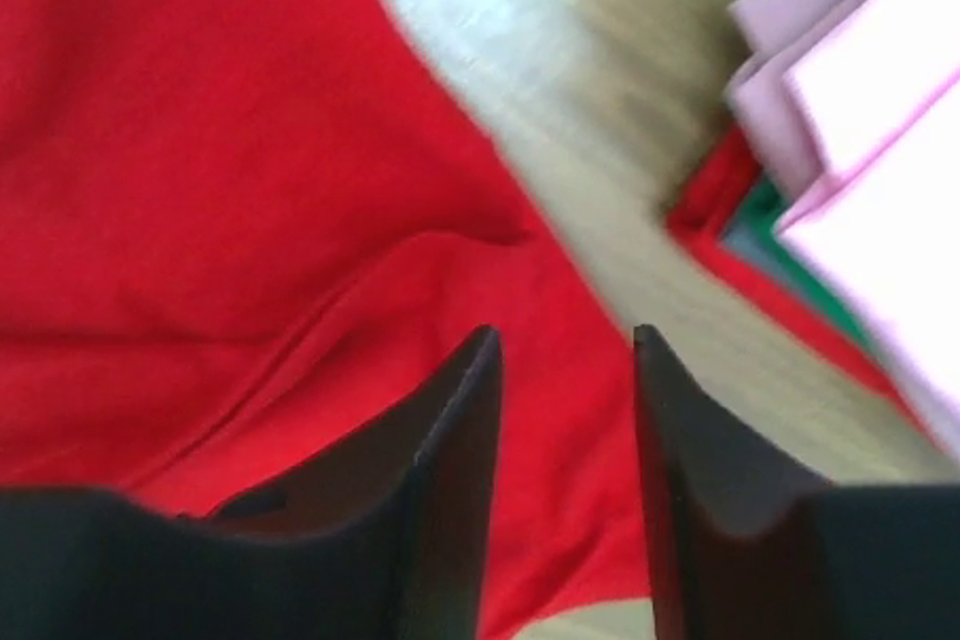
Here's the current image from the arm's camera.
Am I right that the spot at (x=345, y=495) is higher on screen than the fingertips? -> no
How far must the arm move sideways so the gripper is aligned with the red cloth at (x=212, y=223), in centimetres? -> left by 7.9 cm
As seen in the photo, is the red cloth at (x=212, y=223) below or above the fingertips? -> above
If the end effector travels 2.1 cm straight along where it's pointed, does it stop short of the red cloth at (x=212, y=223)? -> yes
